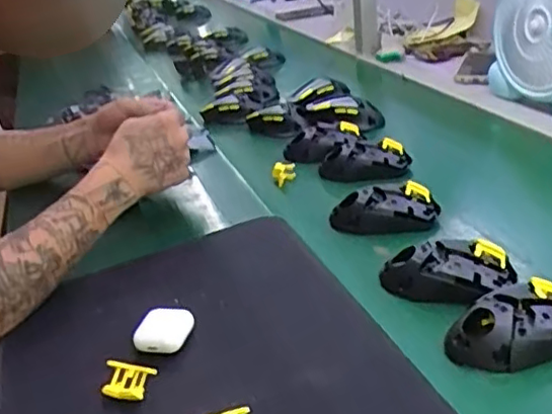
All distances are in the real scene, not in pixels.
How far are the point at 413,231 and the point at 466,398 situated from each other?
0.248m

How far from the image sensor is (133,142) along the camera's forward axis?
2.322 feet

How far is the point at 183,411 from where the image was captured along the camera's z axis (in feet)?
1.512

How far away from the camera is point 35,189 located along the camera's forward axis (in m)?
0.931

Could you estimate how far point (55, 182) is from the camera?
0.918 metres

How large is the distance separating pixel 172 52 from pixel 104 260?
1.070m

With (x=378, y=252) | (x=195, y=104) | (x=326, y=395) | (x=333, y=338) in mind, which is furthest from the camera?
(x=195, y=104)

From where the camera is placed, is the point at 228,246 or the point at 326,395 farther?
the point at 228,246

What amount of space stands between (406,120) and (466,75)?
29.1cm

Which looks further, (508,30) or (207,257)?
(508,30)

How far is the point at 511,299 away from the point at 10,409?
1.338 feet

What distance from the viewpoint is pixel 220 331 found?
550mm

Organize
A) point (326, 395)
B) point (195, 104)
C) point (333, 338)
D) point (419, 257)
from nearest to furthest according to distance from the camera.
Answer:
point (326, 395) < point (333, 338) < point (419, 257) < point (195, 104)

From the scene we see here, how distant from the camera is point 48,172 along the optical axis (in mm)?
905

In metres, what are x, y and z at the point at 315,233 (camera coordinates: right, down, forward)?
(0.045, 0.030, 0.716)

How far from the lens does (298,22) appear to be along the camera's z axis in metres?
2.008

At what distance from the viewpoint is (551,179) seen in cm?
109.3

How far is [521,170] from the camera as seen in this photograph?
3.745 ft

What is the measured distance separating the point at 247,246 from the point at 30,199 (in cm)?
44.9

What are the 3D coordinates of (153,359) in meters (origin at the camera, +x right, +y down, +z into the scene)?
(-0.101, 0.126, 0.525)

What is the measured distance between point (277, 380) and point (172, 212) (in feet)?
1.212

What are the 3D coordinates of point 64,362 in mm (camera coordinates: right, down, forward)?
(-179, 132, 541)

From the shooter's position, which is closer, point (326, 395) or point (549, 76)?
point (326, 395)
